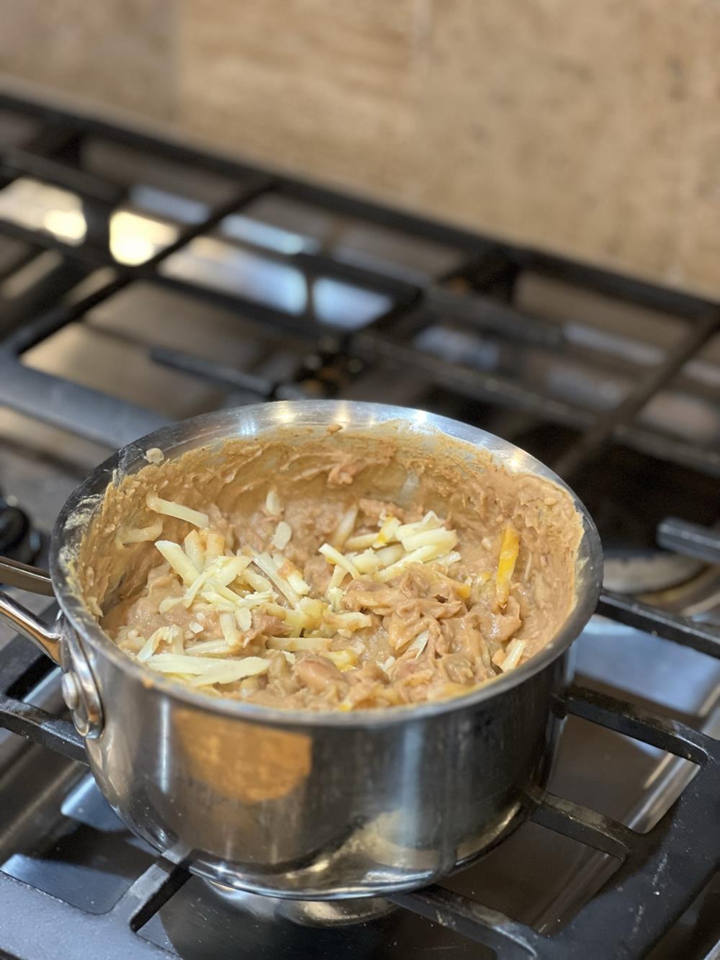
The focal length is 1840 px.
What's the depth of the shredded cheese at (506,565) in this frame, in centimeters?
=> Around 66.1 cm.
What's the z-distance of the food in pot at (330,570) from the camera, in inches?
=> Around 26.8 in.
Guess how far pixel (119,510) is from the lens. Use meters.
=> Around 0.644 m.
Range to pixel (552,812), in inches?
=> Around 24.4 in.
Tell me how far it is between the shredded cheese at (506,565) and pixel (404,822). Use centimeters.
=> Around 12.3 cm.
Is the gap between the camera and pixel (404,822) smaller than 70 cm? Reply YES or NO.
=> YES.
